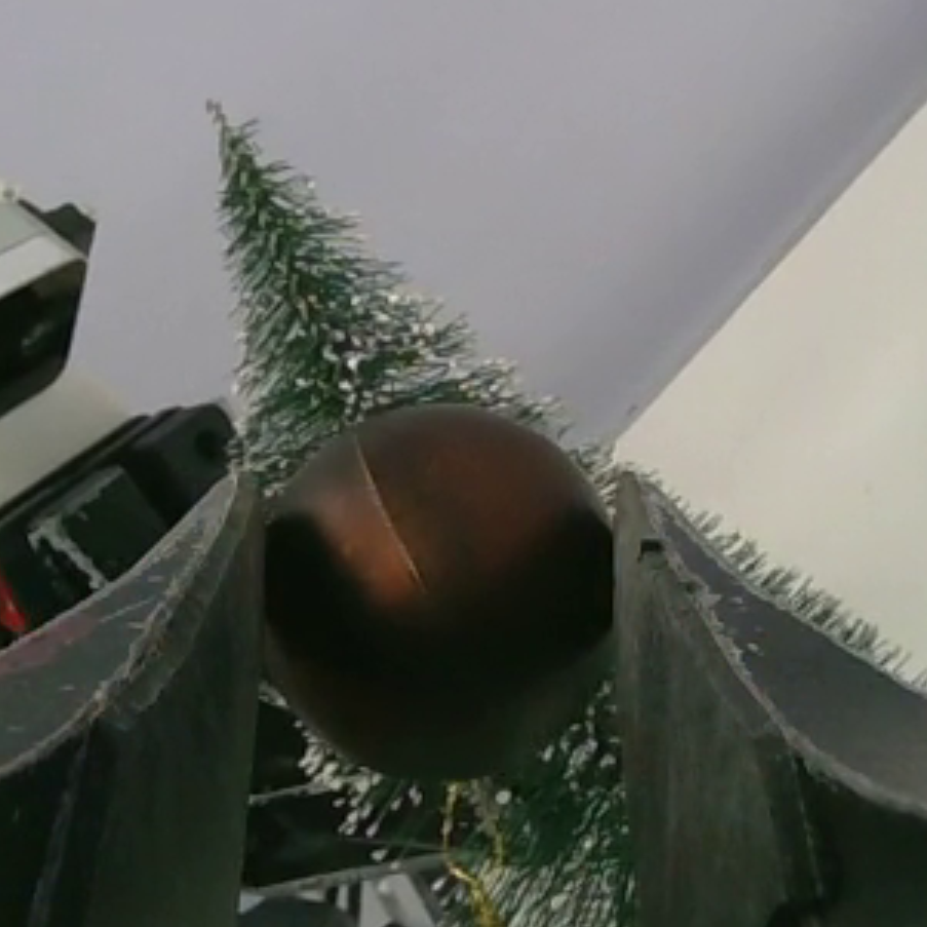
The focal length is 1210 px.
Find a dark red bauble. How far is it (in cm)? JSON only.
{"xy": [435, 645], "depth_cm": 13.1}
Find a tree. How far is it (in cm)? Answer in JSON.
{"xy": [346, 343], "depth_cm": 21.6}
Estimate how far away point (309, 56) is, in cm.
66.8
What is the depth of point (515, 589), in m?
0.133
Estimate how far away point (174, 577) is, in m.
0.108
